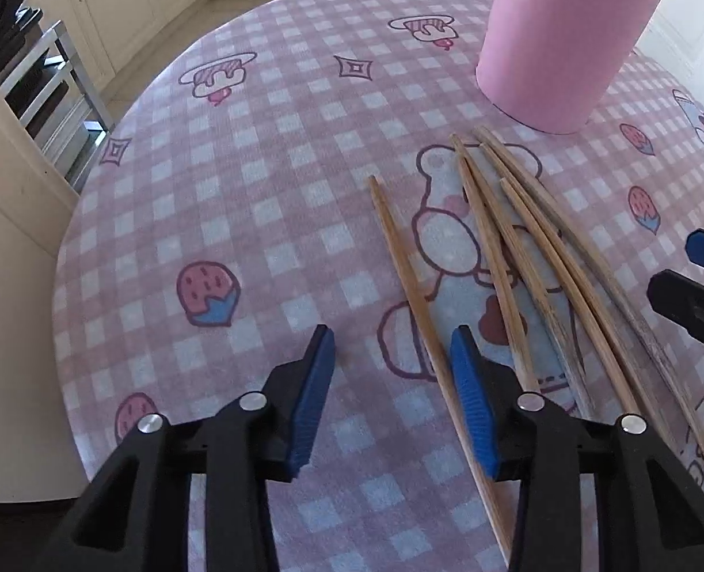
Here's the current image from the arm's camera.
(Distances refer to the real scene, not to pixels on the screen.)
The vector from point column 485, row 122 to point column 567, row 191 has a length of 0.058 metres.
The depth of point column 566, row 496 is 0.048 metres.
Measured from the camera, point column 685, row 218 is 0.147 metres away.
